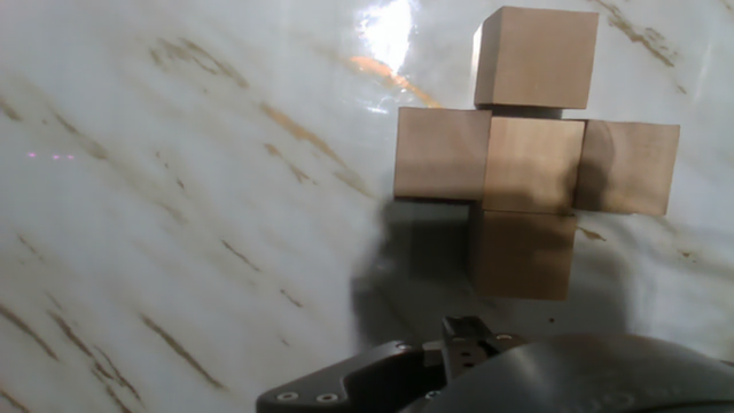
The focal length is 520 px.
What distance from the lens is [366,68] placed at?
38.1cm

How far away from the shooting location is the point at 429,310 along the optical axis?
41.5cm

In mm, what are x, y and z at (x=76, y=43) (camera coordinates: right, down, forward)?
(-220, -122, 384)

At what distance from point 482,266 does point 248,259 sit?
184 mm

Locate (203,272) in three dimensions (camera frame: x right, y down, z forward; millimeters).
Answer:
(-136, 51, 414)

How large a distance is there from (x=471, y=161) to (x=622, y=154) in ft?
0.308

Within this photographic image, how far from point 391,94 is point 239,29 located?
4.74 inches

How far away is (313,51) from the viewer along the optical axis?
1.245 feet

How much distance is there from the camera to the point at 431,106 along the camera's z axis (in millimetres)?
384

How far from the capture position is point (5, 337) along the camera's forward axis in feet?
1.410

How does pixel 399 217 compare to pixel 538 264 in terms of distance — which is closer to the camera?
pixel 538 264

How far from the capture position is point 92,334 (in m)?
0.427

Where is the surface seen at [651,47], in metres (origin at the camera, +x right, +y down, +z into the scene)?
(0.198, -0.115, 0.372)

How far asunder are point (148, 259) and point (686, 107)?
0.424m

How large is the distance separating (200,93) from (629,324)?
0.377 metres

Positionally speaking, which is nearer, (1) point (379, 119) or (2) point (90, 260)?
(1) point (379, 119)

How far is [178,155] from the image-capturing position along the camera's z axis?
39.7cm

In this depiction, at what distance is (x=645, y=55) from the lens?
1.223ft

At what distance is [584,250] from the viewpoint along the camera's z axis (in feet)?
1.318

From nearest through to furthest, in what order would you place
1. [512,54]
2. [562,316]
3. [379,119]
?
[512,54] < [379,119] < [562,316]

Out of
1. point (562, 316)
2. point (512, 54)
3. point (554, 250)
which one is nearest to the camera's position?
point (512, 54)

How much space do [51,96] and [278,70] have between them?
0.570 ft

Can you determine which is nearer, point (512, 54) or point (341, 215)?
point (512, 54)
